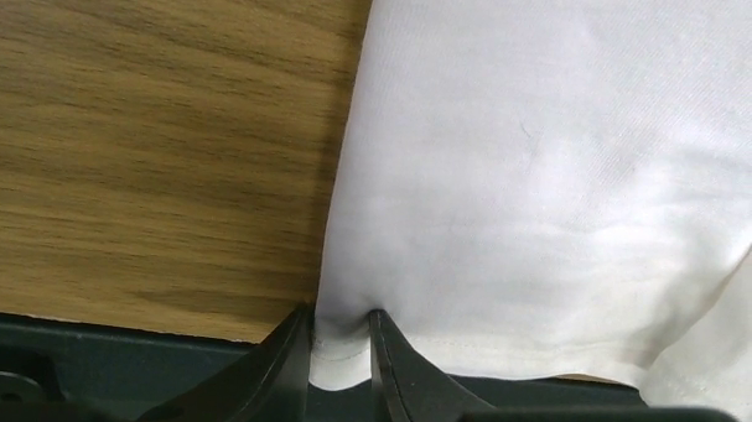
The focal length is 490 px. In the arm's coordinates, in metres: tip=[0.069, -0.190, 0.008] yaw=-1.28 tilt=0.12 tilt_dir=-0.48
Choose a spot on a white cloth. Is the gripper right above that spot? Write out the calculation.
White cloth: at (542, 208)
Spot straight below the gripper: (338, 321)
Gap right in the picture ≈ 0.054 m
Gap up in the picture ≈ 0.040 m
Picture right, in the arm's axes = (cos(yaw), sin(yaw)) = (cos(-1.28), sin(-1.28)) = (0.287, -0.958)
Picture up, in the arm's axes = (-sin(yaw), cos(yaw)) = (0.958, 0.287)
Move = gap right × picture right + gap up × picture up = 0.054 × (0.287, -0.958) + 0.040 × (0.958, 0.287) = (0.054, -0.040) m
Target = tip + move = (0.069, -0.190) + (0.054, -0.040) = (0.123, -0.230) m
Length of the move = √(0.054² + (-0.040)²) = 0.067 m
Lined up (within 0.02 m)? 0.067 ≥ 0.02, so no
